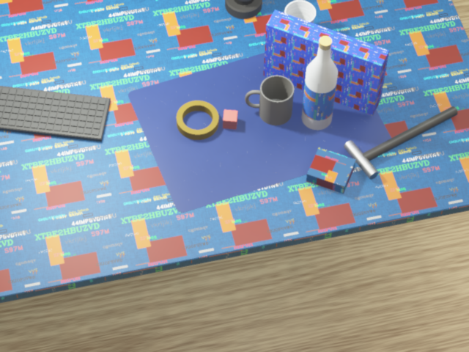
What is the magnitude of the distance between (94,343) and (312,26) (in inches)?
42.77

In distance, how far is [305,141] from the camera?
11.355 ft

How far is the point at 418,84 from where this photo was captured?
3569 millimetres

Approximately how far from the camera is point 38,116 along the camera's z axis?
3.471 m

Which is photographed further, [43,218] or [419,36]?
[419,36]

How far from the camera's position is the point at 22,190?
3.363 m

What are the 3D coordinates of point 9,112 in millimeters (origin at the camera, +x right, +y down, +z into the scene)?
(-561, -158, 3473)

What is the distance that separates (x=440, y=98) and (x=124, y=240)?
89.4 cm

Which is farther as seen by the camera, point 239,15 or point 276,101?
point 239,15

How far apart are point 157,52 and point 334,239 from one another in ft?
2.673

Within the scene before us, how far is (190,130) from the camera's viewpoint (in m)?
3.442

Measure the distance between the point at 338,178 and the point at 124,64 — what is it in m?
0.648

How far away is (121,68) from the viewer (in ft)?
11.741

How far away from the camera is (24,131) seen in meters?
3.450

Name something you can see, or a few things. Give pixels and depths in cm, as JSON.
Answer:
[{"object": "cube", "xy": [230, 119], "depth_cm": 345.1}]

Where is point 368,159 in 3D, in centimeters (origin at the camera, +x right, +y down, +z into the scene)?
(32.9, -4.0, 341.2)

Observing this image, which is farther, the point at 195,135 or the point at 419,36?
the point at 419,36

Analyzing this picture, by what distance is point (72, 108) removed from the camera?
137.08 inches
